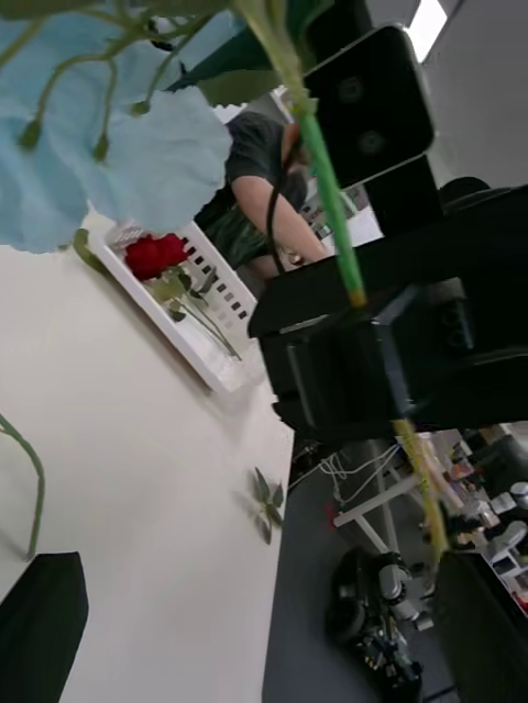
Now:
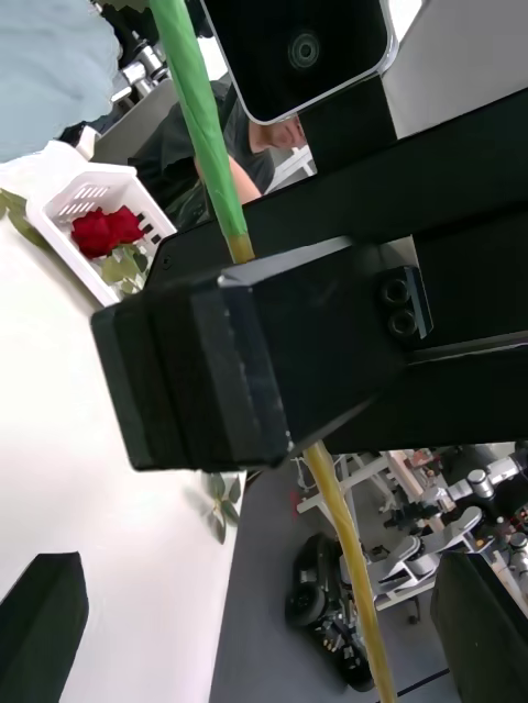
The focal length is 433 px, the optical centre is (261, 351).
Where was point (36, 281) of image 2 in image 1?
[98, 303]
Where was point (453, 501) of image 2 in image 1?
[496, 515]
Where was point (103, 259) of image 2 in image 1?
[154, 281]
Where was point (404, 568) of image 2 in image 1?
hidden
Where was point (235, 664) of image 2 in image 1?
[277, 676]
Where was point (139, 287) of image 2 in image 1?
[184, 306]
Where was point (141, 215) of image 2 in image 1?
[185, 239]
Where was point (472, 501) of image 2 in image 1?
[516, 515]
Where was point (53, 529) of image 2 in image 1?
[124, 522]
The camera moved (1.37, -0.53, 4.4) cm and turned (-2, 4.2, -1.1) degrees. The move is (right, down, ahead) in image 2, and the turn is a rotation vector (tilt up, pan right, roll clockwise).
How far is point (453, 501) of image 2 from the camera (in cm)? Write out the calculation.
Same point in image 1: (496, 515)
Lens distortion: small
With the camera's turn undone = (496, 515) rotated by (2, -4.2, 1.1) degrees = (451, 496)
Parallax in y = 496 - 501 = -5 px, too small to triangulate
Depth by eye: about 208.6 cm
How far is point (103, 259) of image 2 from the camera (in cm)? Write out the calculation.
Same point in image 1: (154, 281)
Lens distortion: small
With the camera's turn undone = (154, 281) rotated by (2, -4.2, 1.1) degrees = (120, 261)
Parallax in x = 120 - 103 = 17 px
Pixels from centre = 120 - 261 = -141 px
Depth = (focal length * move right - pixels from centre * move ahead) / parallax = (433 * 1.37 - (-141) * 4.4) / 17 = (593.21 - (-620.4)) / 17 = 1213.61 / 17 = 71.4 cm
